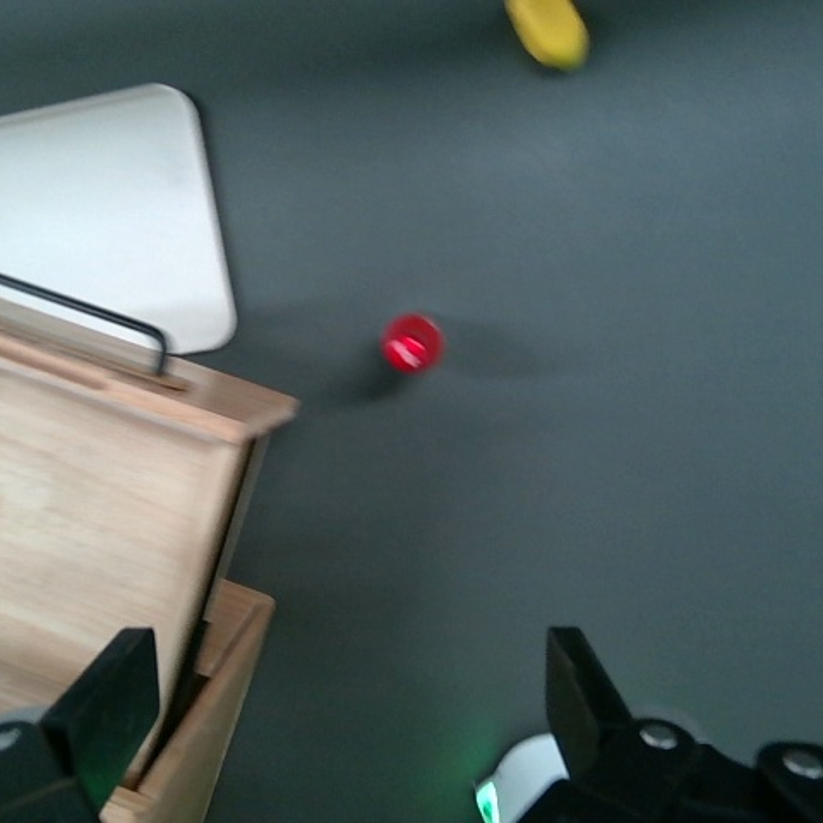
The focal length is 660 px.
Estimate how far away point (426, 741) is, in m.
0.776
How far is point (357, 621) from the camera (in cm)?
75.6
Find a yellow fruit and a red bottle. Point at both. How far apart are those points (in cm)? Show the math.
Yellow fruit: pixel (547, 31), depth ~ 59.7 cm
Red bottle: pixel (412, 343), depth ~ 58.7 cm
Offset across the image ~ 31.2 cm
Depth offset = 59.7 - 58.7 = 1.0 cm
Total distance = sqrt(offset across the image**2 + depth offset**2) = sqrt(31.2**2 + 1.0**2) = 31.2 cm
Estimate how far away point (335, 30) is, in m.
0.644
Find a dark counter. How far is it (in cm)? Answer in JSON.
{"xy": [654, 206], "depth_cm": 64.9}
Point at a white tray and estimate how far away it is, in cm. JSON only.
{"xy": [55, 199], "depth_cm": 69.6}
